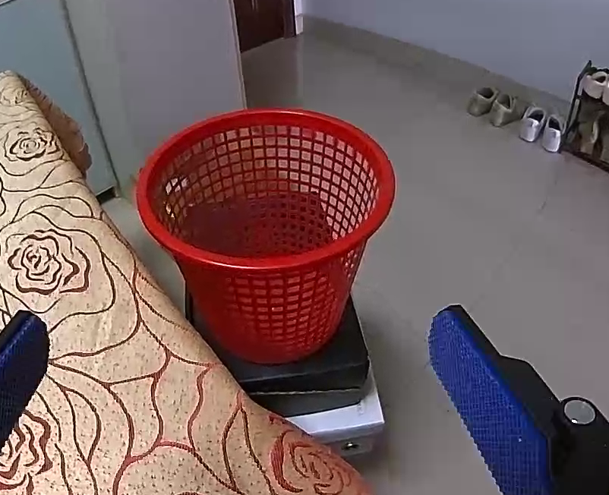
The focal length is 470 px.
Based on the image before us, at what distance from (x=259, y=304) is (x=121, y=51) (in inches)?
30.62

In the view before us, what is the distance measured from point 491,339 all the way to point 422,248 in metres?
0.323

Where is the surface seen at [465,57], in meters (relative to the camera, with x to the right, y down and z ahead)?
(0.719, -0.791, 1.823)

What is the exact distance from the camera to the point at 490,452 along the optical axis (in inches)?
3.28

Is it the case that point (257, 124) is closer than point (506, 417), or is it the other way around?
point (506, 417)

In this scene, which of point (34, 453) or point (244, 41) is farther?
point (244, 41)

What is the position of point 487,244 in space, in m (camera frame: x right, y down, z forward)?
(0.502, 0.004, 1.217)

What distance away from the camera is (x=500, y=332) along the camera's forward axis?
1.023 m

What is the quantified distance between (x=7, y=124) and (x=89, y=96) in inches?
30.77

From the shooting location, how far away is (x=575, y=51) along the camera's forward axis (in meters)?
1.440

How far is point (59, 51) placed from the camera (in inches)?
39.20

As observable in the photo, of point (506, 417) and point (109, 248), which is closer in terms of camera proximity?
point (506, 417)

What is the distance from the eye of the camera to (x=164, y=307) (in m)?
0.271

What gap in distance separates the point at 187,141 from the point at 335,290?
19.0 centimetres

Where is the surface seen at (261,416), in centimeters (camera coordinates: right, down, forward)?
(-2.0, 8.8, 23.1)

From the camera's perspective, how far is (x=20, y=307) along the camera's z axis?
0.265 meters

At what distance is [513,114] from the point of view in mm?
1605

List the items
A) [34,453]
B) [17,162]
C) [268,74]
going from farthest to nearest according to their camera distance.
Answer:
[268,74]
[17,162]
[34,453]

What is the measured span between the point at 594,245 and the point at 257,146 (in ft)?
3.815

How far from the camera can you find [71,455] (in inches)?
7.92

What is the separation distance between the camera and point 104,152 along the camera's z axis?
127.2 centimetres

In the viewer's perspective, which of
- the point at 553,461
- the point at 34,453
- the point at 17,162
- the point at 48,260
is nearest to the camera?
the point at 553,461

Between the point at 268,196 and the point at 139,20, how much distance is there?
2.102 ft
